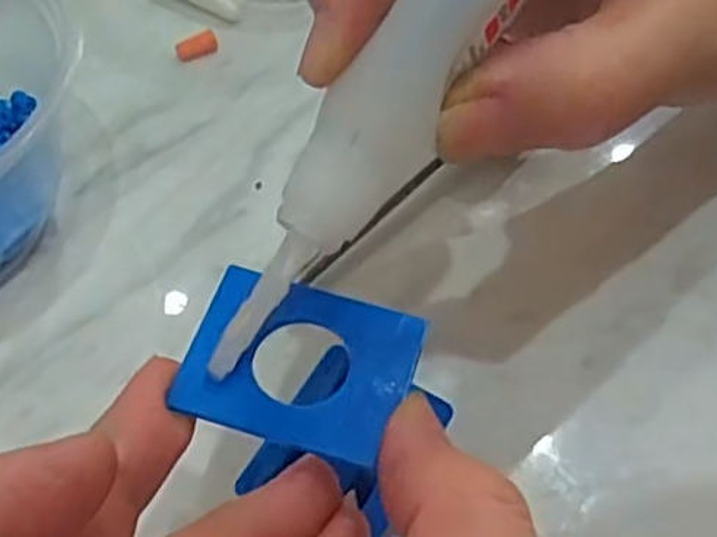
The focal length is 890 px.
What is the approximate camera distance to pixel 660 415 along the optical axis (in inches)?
9.12

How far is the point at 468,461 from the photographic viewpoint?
0.144m

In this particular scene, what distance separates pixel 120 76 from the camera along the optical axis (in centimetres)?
29.5

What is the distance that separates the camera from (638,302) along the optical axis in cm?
25.0

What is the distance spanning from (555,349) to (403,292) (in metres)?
0.044

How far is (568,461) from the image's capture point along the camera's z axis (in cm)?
22.2

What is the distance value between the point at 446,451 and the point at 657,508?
0.315 ft

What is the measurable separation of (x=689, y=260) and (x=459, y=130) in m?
0.127

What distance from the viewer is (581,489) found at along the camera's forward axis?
8.63 inches

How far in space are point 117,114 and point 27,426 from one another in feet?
0.353

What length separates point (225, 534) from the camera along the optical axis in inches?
5.96

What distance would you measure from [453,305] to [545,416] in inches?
1.56

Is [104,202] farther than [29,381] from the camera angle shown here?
Yes

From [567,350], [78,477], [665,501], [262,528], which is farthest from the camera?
[567,350]

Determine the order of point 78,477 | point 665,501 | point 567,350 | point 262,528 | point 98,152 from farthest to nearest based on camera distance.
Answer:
point 98,152, point 567,350, point 665,501, point 262,528, point 78,477

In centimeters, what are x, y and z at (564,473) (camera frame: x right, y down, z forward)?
(5.1, 5.1, 22.1)

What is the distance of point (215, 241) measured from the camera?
0.258 meters

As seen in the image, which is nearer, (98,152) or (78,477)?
(78,477)

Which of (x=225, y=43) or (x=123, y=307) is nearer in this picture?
(x=123, y=307)

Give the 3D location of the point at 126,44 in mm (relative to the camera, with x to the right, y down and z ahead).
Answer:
(-79, -77, 305)

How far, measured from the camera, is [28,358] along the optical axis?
0.775 ft

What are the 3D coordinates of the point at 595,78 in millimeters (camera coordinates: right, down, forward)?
(41, -33, 154)

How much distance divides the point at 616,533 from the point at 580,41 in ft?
0.394
